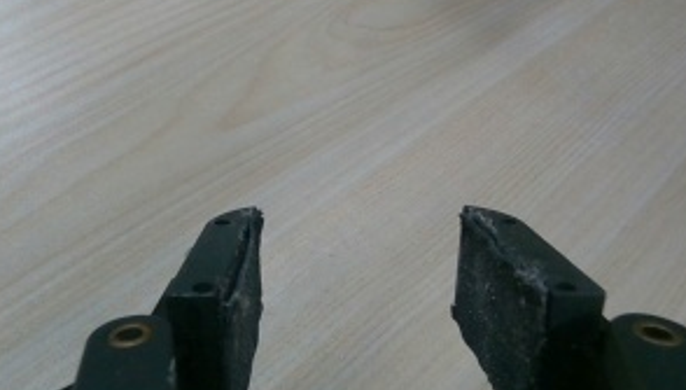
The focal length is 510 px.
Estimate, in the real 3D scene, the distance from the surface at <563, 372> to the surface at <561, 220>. about 0.143 meters
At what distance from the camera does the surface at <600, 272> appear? about 0.193 meters
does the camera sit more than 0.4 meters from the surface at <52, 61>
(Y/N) N
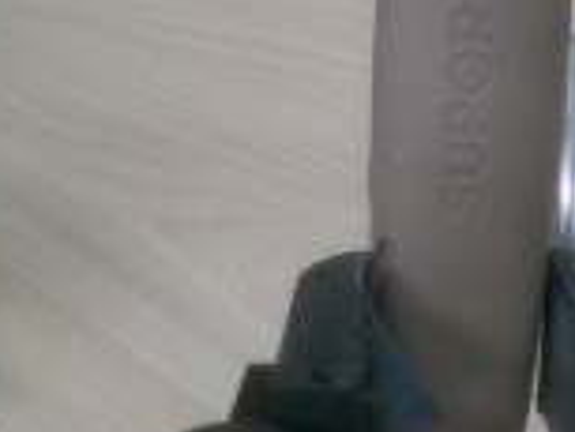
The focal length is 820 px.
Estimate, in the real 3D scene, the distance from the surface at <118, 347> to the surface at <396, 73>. about 0.269 meters
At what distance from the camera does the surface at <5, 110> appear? about 0.473 meters
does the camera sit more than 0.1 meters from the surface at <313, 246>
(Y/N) Y
